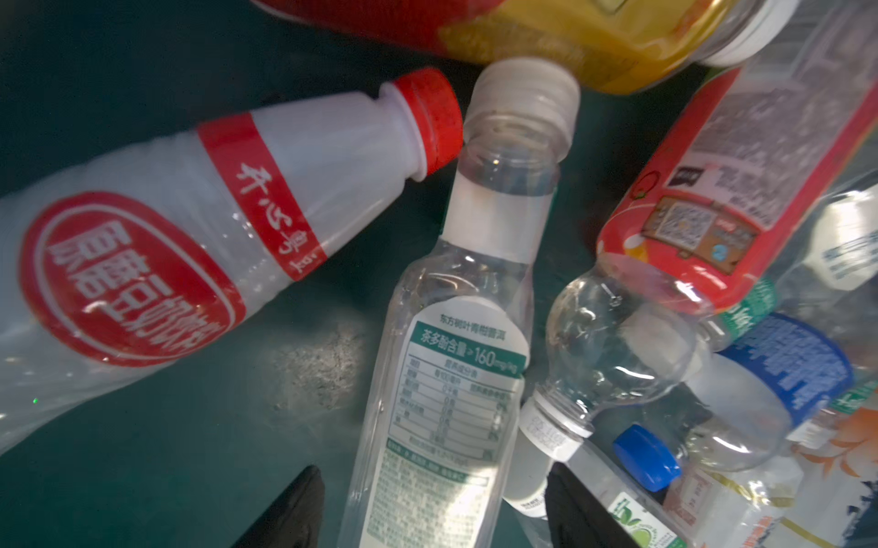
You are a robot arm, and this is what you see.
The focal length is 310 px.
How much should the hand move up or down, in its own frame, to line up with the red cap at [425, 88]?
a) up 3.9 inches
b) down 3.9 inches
a) up 3.9 inches
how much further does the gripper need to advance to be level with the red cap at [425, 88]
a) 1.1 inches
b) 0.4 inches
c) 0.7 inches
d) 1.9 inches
d) 1.9 inches
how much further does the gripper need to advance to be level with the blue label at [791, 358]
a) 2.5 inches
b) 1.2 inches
a) 2.5 inches
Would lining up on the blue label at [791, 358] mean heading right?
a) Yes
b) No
a) Yes
